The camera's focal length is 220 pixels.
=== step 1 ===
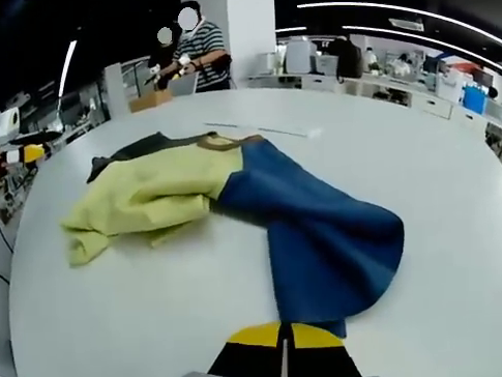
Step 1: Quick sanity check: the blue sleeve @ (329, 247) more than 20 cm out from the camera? no
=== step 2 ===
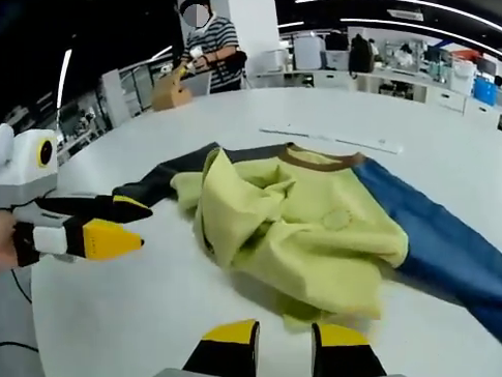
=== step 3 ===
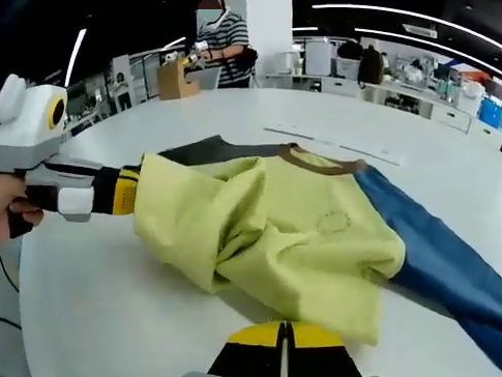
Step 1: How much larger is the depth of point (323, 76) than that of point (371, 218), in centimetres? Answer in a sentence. Measured from the camera, point (323, 76) sits behind point (371, 218) by 184.9 cm.
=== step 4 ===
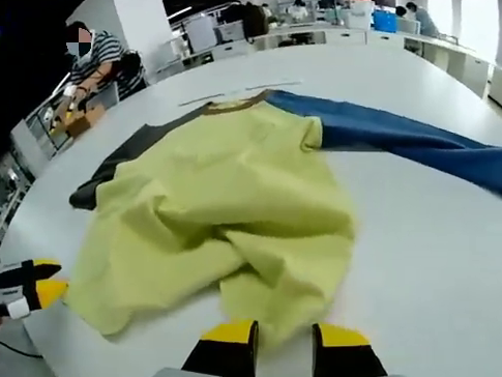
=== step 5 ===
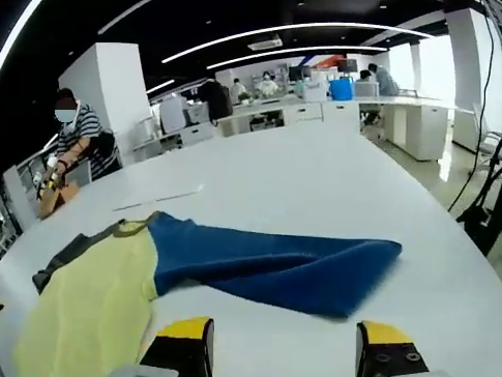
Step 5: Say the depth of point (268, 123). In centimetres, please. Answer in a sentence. The distance from the camera to point (268, 123) is 501.3 cm.
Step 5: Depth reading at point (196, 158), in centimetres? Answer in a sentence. The distance between the lens and point (196, 158) is 78.3 cm.
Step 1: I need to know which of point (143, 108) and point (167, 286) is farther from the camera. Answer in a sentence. Of point (143, 108) and point (167, 286), the more remote from the camera is point (143, 108).
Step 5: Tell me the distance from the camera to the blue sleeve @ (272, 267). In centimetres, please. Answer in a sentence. As far as I can tell, the blue sleeve @ (272, 267) is 22.1 cm from the camera.
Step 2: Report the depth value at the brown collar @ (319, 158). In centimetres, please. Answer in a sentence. The brown collar @ (319, 158) has a depth from the camera of 30.9 cm.
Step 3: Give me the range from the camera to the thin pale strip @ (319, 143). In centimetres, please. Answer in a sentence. The z-distance from the camera to the thin pale strip @ (319, 143) is 38.7 cm.
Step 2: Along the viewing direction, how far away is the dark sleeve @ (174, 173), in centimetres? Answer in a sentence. The dark sleeve @ (174, 173) is at a depth of 33.7 cm.
